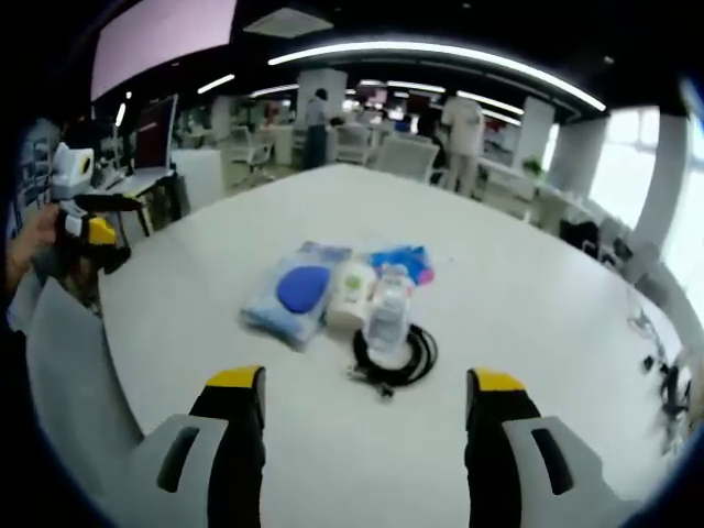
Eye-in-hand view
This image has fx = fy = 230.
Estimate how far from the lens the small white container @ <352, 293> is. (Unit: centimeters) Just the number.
30.2
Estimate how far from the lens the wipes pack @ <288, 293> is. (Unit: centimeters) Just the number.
35.2
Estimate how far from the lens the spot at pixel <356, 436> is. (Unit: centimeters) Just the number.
20.6
